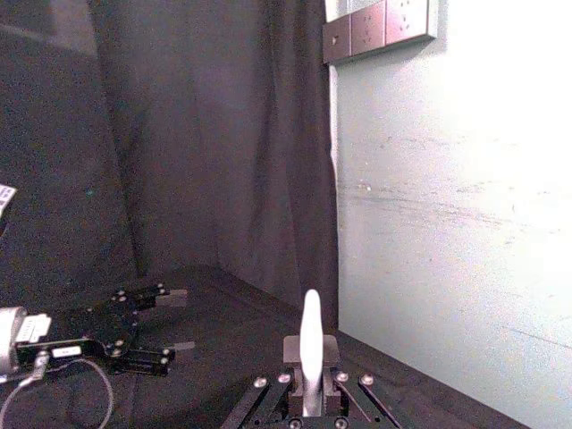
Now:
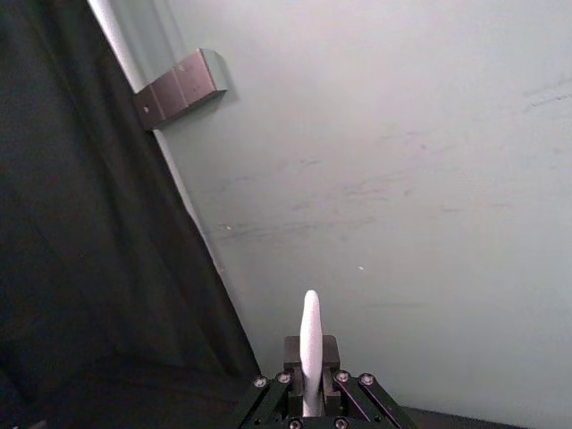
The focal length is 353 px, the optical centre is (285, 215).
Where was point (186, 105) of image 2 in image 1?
[382, 44]
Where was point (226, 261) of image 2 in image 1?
[350, 222]
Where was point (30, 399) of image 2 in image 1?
[142, 273]
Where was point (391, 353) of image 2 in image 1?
[507, 388]
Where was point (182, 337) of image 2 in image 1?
[279, 278]
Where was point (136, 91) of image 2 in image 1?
[330, 19]
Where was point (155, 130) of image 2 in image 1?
[332, 66]
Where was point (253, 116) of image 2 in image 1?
[455, 74]
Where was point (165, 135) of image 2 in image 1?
[340, 74]
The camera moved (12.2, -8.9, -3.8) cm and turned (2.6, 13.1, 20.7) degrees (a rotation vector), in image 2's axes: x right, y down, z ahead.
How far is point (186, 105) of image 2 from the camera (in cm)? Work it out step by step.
Same point in image 1: (382, 44)
Lens distortion: small
Without the rotation = (382, 44) rotated by (-2.6, -13.1, -20.7) degrees = (239, 58)
Parallax in x = 239 - 186 = 53 px
Pixels from centre = 239 - 285 = -46 px
Depth = (focal length × move right - pixels from centre × move ahead) / parallax = (353 × 12.2 - (-46) × (-3.8)) / 53 = (4306.6 - 174.8) / 53 = 4131.8 / 53 = 78.0 cm
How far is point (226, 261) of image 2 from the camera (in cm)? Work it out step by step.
Same point in image 1: (350, 222)
Lens distortion: small
Without the rotation = (350, 222) rotated by (-2.6, -13.1, -20.7) degrees = (271, 229)
Parallax in x = 271 - 226 = 45 px
Pixels from centre = 271 - 285 = -14 px
Depth = (focal length × move right - pixels from centre × move ahead) / parallax = (353 × 12.2 - (-14) × (-3.8)) / 45 = (4306.6 - 53.2) / 45 = 4253.4 / 45 = 94.5 cm
